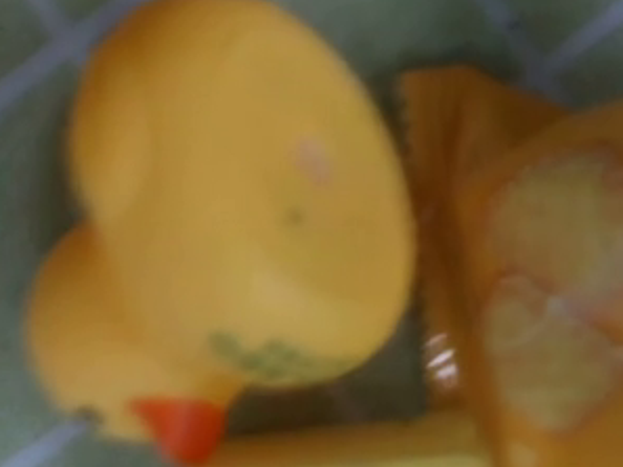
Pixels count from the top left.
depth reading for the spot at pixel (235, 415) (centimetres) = 18.1
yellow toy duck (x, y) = (227, 225)
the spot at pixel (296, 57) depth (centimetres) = 15.6
